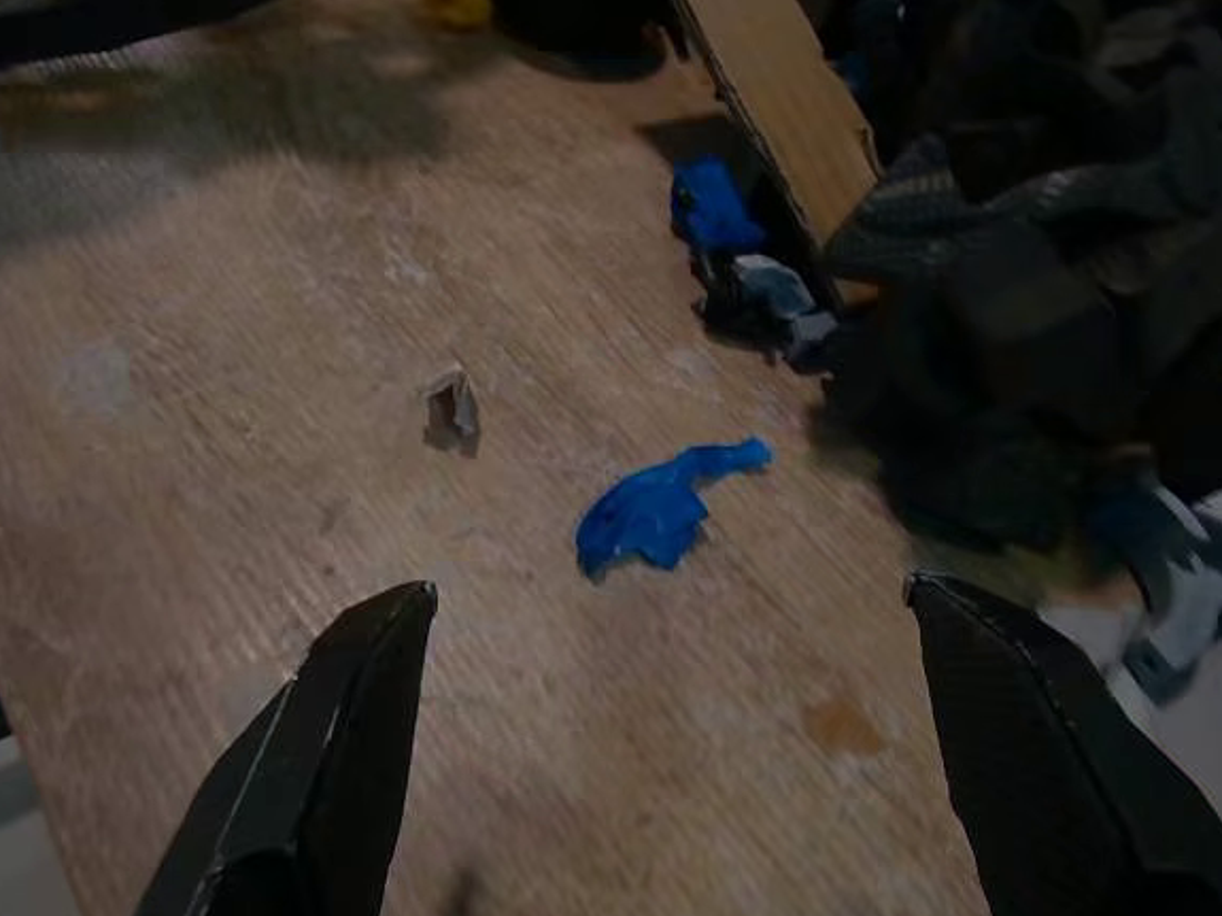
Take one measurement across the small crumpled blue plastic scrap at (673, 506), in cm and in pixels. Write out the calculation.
Real size ≈ 2.1 cm
Edges: (637, 470), (700, 534)
Apparent size = √((700 - 637)² + (534 - 470)²) = 90 px
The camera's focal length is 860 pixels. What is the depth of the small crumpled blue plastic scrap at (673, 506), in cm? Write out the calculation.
Distance from the camera = focal length × real size / apparent size = 860 × 2.1 / 90 = 20.1 cm
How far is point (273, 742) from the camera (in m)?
0.075
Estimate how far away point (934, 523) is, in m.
0.216
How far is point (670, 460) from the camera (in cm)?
21.5
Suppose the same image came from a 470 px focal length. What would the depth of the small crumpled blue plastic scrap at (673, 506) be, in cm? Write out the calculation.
Distance from the camera = focal length × real size / apparent size = 470 × 2.1 / 90 = 11.0 cm
